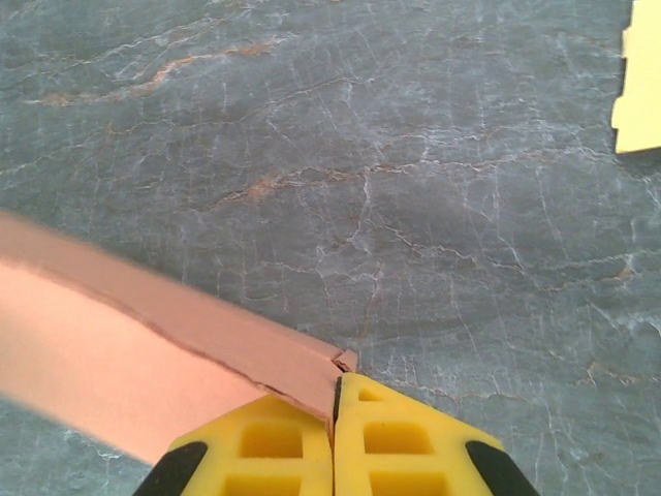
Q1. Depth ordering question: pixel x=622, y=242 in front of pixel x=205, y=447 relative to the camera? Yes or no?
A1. No

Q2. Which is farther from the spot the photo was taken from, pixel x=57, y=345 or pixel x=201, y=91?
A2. Pixel x=201, y=91

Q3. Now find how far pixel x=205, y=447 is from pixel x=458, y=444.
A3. 3.9 centimeters

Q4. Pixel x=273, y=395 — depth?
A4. 7.9 centimeters

